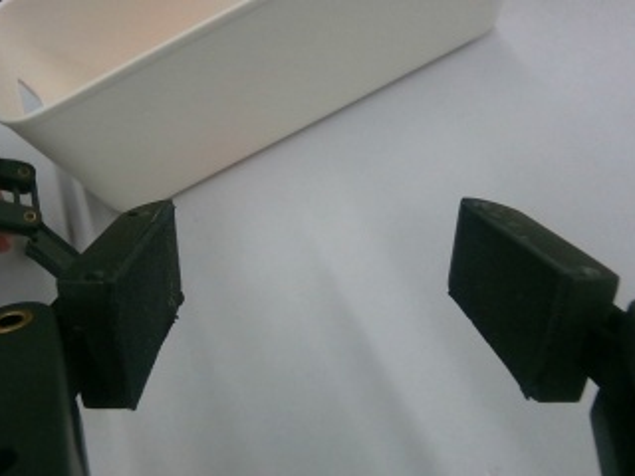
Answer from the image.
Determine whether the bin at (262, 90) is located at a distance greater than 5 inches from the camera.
yes
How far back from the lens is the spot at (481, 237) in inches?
3.7 inches
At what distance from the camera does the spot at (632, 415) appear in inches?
2.6 inches
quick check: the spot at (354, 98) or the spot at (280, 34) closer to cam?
the spot at (280, 34)
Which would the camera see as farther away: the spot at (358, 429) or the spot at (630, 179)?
the spot at (630, 179)
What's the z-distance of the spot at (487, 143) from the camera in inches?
9.6 inches
